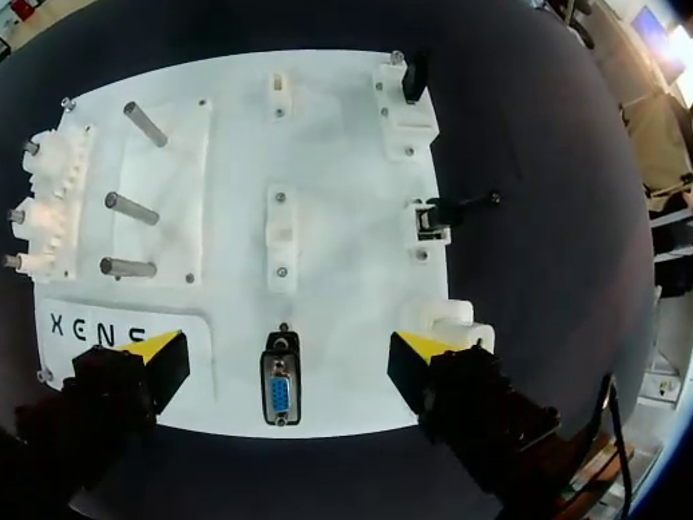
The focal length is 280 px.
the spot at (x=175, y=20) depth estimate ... 15.2 centimeters
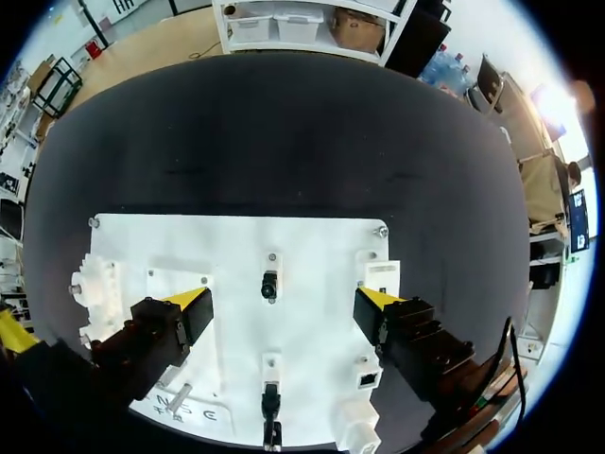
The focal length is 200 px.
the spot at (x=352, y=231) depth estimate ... 14.9 centimeters
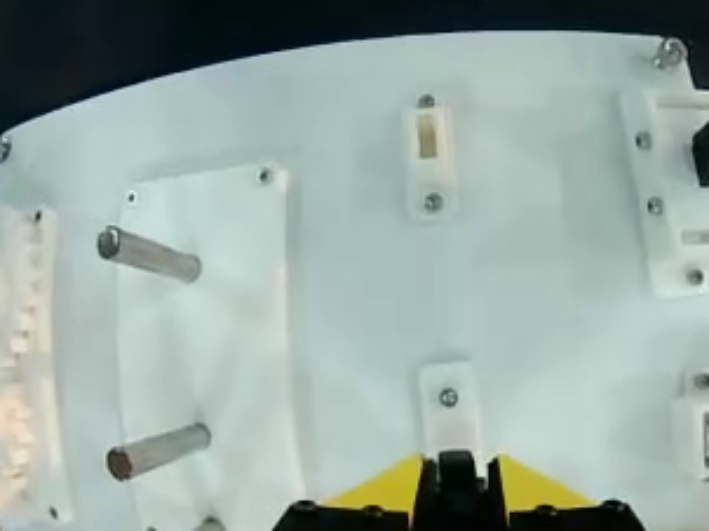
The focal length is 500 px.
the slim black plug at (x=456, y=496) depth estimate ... 9.3 centimeters
